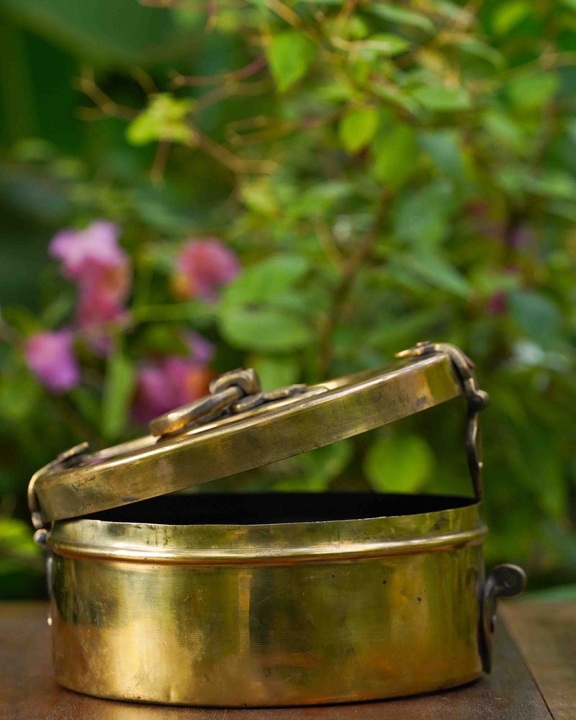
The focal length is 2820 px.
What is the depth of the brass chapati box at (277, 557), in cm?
94.8
